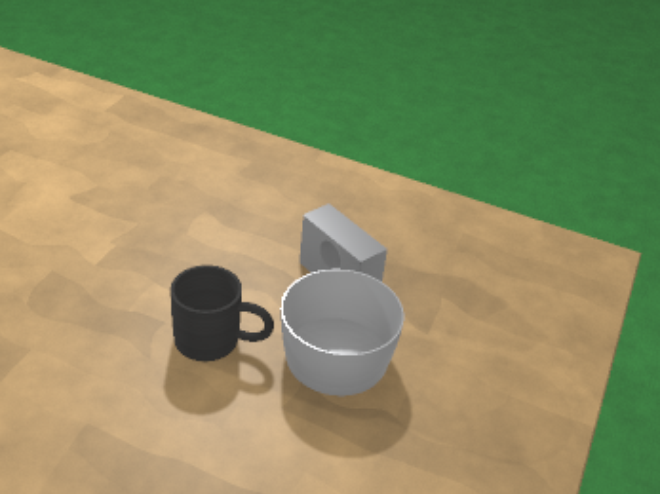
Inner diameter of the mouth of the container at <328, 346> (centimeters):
12.1
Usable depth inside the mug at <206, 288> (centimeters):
6.7
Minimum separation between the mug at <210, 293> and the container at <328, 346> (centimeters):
0.8
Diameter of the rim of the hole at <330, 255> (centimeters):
3.6
